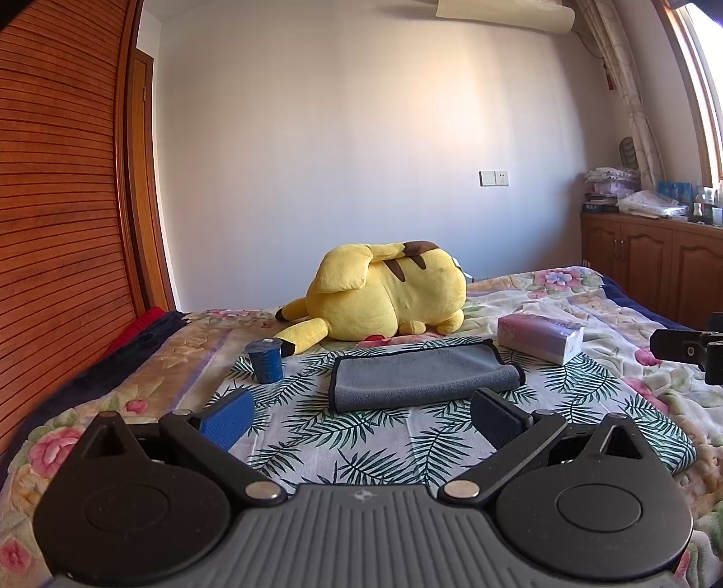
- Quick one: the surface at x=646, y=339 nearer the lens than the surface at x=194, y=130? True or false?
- true
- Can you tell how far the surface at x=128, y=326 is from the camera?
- 748 mm
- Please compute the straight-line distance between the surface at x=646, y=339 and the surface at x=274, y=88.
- 1906 mm
